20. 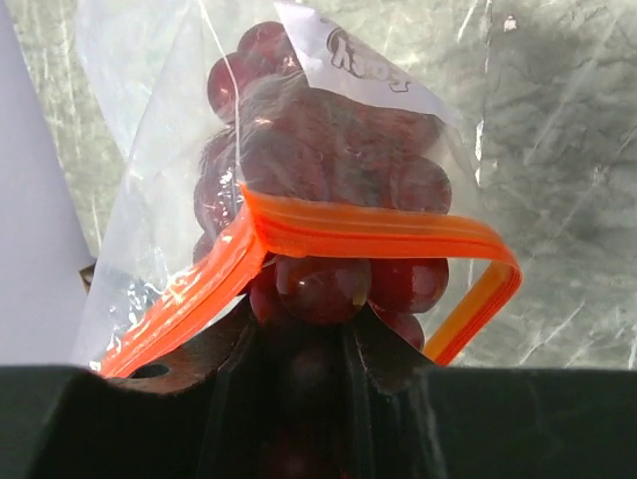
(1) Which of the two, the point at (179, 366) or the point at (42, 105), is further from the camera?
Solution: the point at (42, 105)
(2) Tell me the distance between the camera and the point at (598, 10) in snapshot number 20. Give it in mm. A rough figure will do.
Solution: 166 millimeters
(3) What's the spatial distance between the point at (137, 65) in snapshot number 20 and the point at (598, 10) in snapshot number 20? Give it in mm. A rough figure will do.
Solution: 316 millimeters
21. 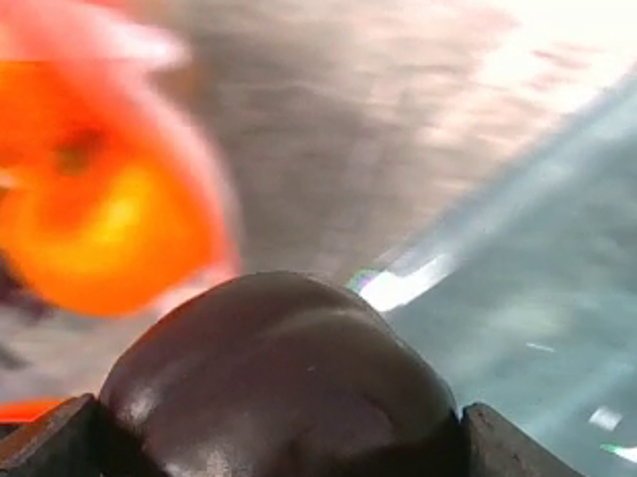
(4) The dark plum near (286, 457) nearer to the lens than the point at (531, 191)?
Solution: yes
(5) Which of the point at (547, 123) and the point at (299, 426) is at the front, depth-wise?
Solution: the point at (299, 426)
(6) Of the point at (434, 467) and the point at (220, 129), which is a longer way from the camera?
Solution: the point at (220, 129)
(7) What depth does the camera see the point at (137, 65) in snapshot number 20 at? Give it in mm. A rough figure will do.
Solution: 356 millimeters
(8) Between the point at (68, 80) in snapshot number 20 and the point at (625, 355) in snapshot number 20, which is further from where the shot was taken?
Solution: the point at (68, 80) in snapshot number 20
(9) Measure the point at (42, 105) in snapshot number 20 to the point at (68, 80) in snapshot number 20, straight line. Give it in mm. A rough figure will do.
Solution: 86 millimeters
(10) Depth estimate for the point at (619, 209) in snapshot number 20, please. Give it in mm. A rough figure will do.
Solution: 188 millimeters
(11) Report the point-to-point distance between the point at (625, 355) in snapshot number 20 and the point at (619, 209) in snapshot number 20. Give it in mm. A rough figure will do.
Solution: 73 millimeters
